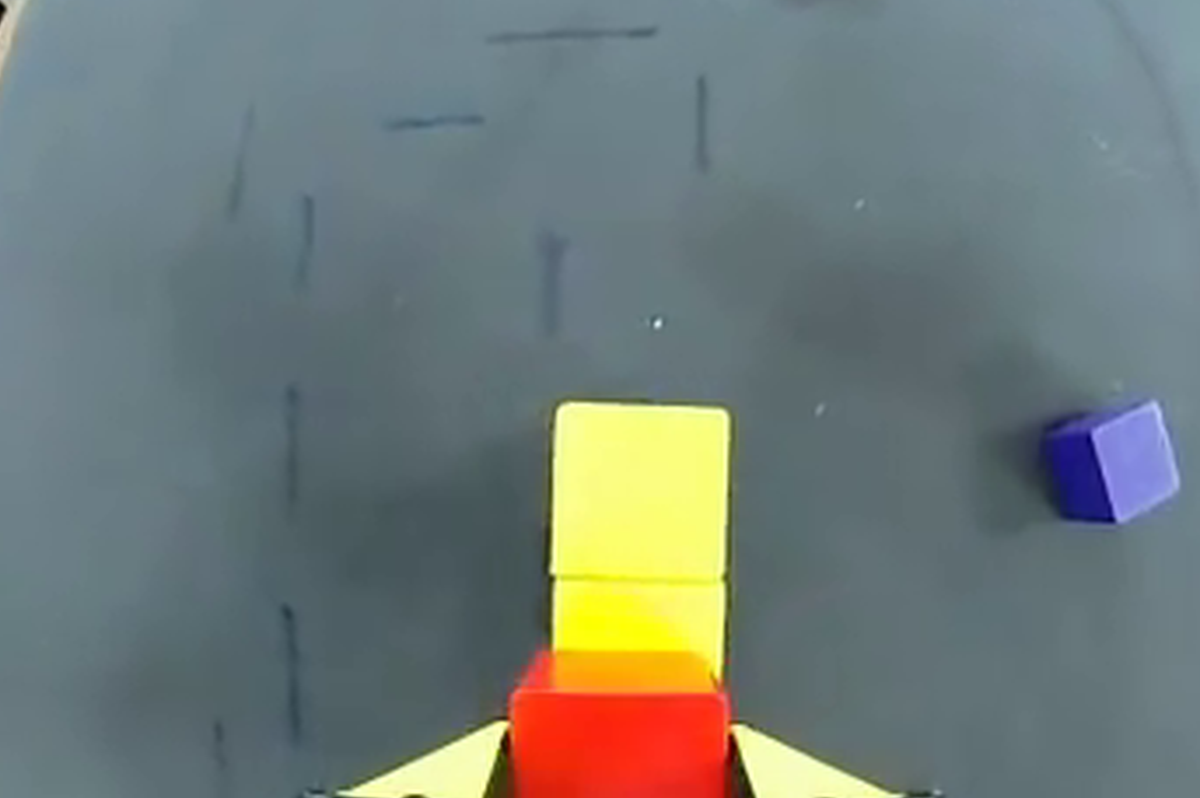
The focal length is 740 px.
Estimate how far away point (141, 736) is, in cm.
22.1
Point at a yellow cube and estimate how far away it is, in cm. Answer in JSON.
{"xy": [641, 474], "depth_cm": 12.8}
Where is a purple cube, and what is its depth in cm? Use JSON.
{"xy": [1110, 460], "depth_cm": 17.9}
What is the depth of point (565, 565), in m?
0.128
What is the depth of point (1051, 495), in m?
0.209
